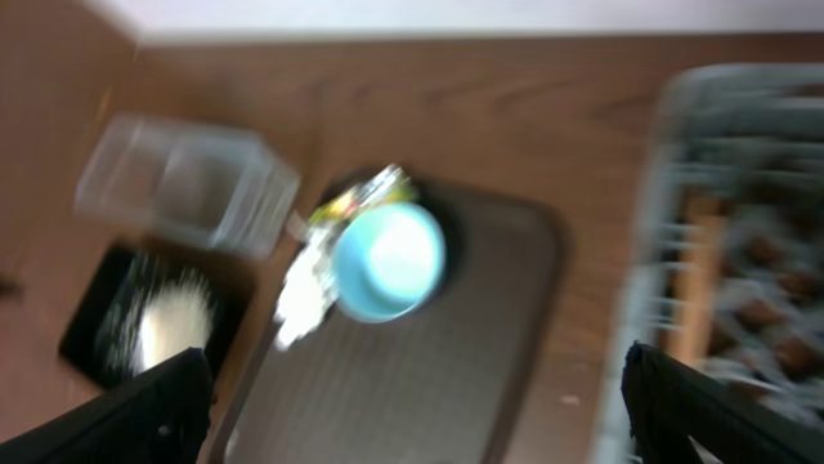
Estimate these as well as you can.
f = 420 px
How far must the end effector move forward until its tips are level with the bowl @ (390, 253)? [meters] Digits only.
0.34
how far left-right is the bowl relative to the hand
[meters] Digits only. Count right as positive.
-0.02
